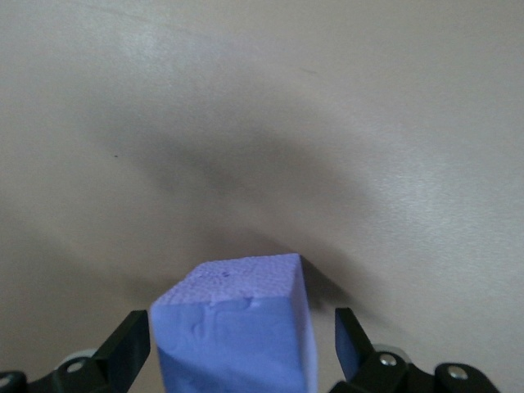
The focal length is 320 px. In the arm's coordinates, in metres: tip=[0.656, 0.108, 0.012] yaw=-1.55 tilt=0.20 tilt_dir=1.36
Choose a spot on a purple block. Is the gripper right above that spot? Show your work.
Purple block: at (233, 336)
Going straight down, the gripper lands at: (243, 313)
Error right in the image ≈ 0.008 m (as if seen from straight overhead; perspective puts the point's pixel left of the landing spot)
Error up in the image ≈ 0.012 m (as if seen from straight overhead; perspective puts the point's pixel below the landing spot)
Image right, in the arm's axes = (cos(yaw), sin(yaw)) = (cos(-1.55), sin(-1.55)) = (0.021, -1.000)
Image up, in the arm's axes = (-sin(yaw), cos(yaw)) = (1.000, 0.021)
Move = error right · image right + error up · image up = 0.008 · (0.021, -1.000) + 0.012 · (1.000, 0.021) = (0.012, -0.008) m
Target = tip + move = (0.656, 0.108) + (0.012, -0.008) = (0.668, 0.100) m
Distance to move = √(0.012² + (-0.008)²) = 0.014 m
Lined up (within 0.02 m)? 0.014 < 0.02, so yes
